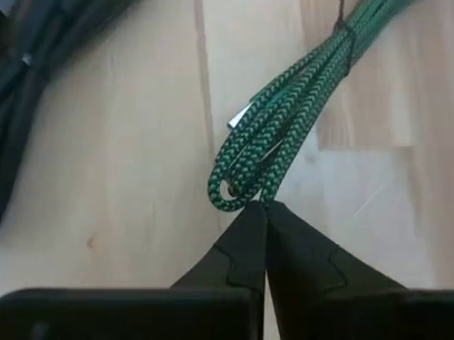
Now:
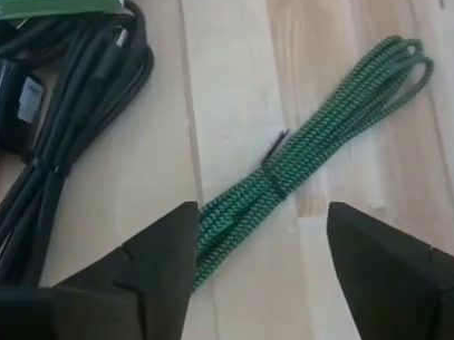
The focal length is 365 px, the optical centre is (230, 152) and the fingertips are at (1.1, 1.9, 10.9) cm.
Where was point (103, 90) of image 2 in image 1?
out of view
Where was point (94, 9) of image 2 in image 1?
out of view
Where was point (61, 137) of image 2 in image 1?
[46, 28]
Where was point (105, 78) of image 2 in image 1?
out of view
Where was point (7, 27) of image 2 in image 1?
out of view
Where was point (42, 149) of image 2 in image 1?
[22, 40]
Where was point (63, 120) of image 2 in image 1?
[50, 7]
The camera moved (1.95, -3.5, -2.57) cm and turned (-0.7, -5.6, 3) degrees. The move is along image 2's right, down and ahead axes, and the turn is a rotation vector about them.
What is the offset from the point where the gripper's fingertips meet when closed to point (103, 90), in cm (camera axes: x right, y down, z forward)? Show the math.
Same point in image 1: out of view, so can't triangulate
Estimated depth ≈ 15.9 cm
Right of the camera = (x - centre x) × depth / focal length = (103 - 230) × 15.9 / 365 = -5.5 cm
Down from the camera = (y - centre y) × depth / focal length = (90 - 152) × 15.9 / 365 = -2.7 cm
From the fingertips = (right, down, depth) - fingertips = (-5.5, -2.7, 15.9) - (1.1, 1.9, 10.9) = (-6.6, -4.6, 5.0) cm
Would the fingertips close on that exact spot? no
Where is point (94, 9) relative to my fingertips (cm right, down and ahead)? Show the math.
Same point in image 1: out of view, so can't triangulate
Estimated depth ≈ 15.6 cm
Right of the camera = (x - centre x) × depth / focal length = (94 - 230) × 15.6 / 365 = -5.8 cm
Down from the camera = (y - centre y) × depth / focal length = (9 - 152) × 15.6 / 365 = -6.1 cm
From the fingertips = (right, down, depth) - fingertips = (-5.8, -6.1, 15.6) - (1.1, 1.9, 10.9) = (-6.9, -8.0, 4.7) cm
Would the fingertips close on that exact spot? no
